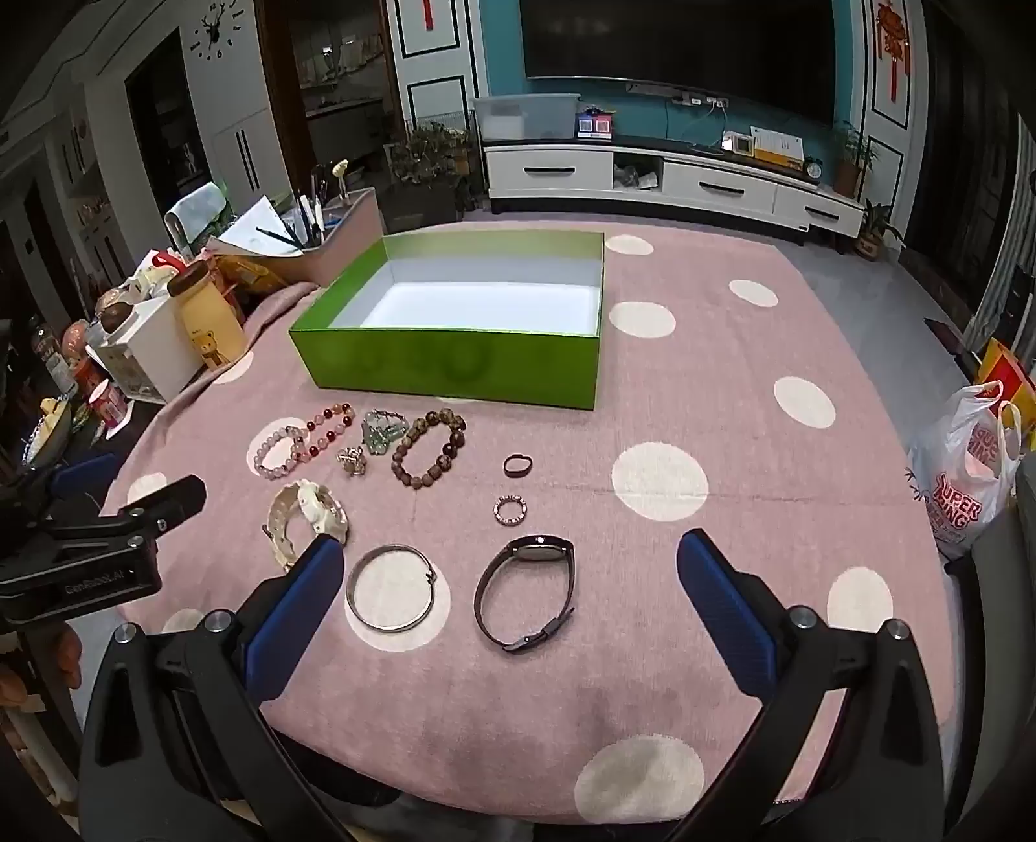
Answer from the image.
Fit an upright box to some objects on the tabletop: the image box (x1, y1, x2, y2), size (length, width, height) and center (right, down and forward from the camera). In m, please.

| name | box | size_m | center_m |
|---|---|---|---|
| black fitness tracker | [473, 535, 575, 654] | [0.064, 0.060, 0.029] | [0.003, 0.101, 0.213] |

